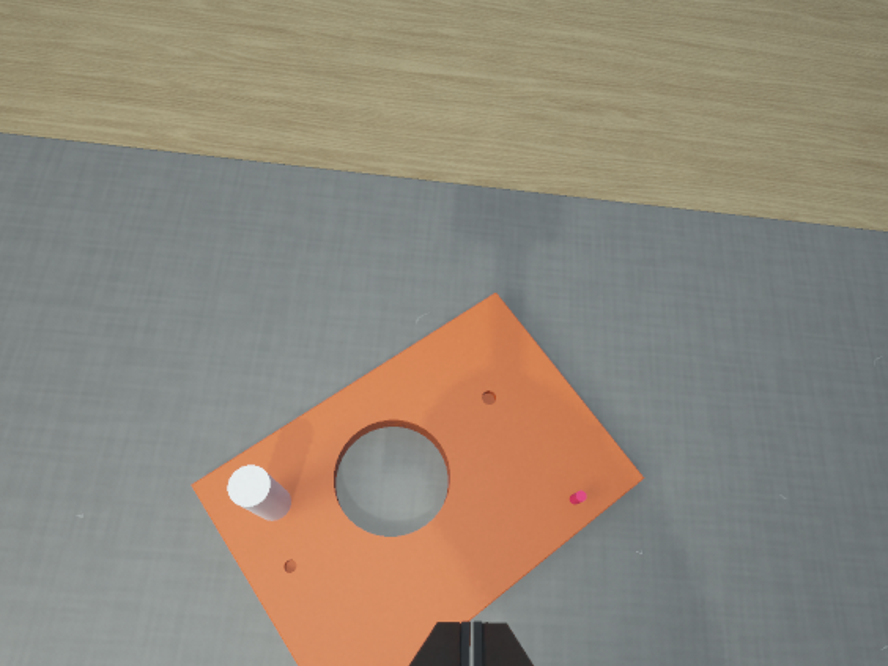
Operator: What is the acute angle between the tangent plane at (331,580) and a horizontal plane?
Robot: About 0°.
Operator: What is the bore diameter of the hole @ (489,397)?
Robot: About 0.006 m.
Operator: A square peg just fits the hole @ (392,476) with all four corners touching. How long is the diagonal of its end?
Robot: About 0.048 m.
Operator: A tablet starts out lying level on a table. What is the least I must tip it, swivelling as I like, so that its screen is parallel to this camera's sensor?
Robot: About 23°.
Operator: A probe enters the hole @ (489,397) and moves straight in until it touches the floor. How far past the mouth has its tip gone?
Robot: About 0.004 m.
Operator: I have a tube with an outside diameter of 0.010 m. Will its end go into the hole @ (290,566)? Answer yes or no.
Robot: No.
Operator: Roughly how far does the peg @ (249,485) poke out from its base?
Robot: About 0.046 m.
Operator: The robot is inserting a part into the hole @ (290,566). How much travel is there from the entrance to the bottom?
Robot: About 0.003 m.
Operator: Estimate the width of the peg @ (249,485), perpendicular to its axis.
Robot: About 0.014 m.
